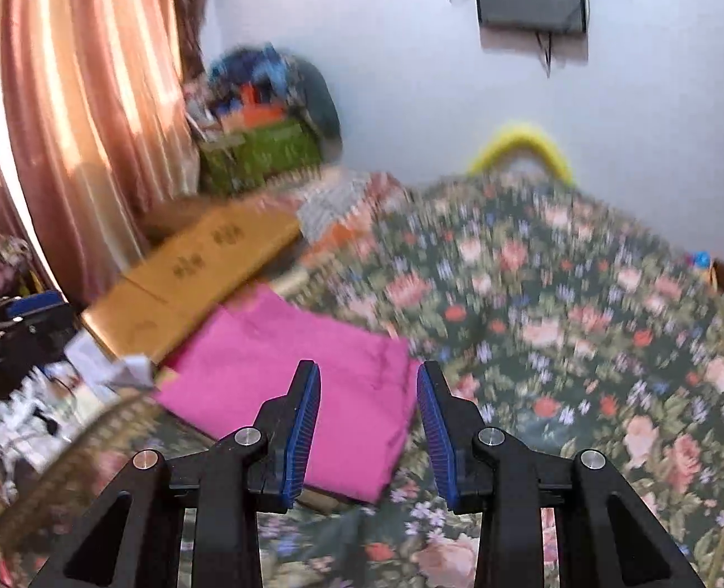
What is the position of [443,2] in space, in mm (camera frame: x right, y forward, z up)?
(311, 939, 1117)

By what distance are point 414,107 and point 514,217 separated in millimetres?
1023

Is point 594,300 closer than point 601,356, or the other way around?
point 601,356

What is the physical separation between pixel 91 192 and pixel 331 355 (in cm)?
147.6

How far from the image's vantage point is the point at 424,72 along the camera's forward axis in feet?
3.87

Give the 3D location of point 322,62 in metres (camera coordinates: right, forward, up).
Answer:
(-0.191, 1.356, 1.096)

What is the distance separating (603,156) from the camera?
100.1 cm

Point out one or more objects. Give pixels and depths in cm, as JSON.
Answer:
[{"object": "dark floral bedspread", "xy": [571, 310], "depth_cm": 38.5}]

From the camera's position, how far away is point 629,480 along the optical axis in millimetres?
205

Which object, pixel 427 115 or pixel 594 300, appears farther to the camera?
pixel 427 115

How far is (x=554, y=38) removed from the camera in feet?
2.72

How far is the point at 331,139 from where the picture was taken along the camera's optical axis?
5.225ft

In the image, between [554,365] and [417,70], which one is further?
[417,70]

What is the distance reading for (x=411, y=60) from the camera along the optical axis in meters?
1.17

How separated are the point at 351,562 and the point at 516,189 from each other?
63.1cm

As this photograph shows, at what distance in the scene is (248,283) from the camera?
0.68 metres

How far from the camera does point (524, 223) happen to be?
51.8 cm

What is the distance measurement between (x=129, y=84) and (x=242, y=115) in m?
0.65
